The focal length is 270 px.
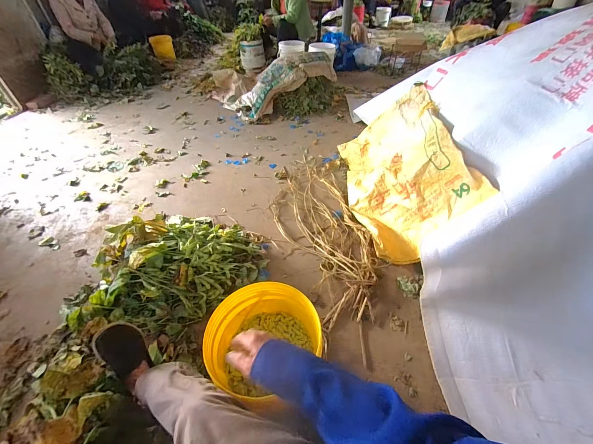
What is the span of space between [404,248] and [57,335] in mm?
1228

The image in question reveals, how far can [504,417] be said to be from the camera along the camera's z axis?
65.4 cm

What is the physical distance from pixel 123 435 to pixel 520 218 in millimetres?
1066

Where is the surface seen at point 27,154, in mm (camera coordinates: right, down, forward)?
(-1626, -407, 1607)

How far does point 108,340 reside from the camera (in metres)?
0.650

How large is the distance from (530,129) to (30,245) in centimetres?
191.4

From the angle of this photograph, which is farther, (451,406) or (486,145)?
(486,145)

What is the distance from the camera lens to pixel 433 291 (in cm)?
78.9

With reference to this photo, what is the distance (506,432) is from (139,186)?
1681 millimetres

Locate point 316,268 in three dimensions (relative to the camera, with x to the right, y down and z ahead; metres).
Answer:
(0.076, 0.173, 0.996)

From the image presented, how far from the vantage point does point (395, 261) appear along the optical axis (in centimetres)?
100.9

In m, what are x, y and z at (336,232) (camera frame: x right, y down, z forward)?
(0.165, 0.044, 1.092)

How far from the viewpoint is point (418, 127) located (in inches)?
48.52

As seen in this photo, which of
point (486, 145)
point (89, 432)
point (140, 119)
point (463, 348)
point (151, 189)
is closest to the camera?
point (89, 432)

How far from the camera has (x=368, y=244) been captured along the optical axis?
103.5 centimetres

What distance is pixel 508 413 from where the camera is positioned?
659 millimetres

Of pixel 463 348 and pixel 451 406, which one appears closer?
pixel 451 406

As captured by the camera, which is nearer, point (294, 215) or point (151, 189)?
point (294, 215)

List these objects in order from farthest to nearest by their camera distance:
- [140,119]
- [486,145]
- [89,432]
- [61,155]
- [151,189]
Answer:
1. [140,119]
2. [61,155]
3. [151,189]
4. [486,145]
5. [89,432]

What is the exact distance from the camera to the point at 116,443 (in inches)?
23.43

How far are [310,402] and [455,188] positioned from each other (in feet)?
2.831

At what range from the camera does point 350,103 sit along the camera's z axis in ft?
6.932

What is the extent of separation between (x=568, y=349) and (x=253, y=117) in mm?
1933
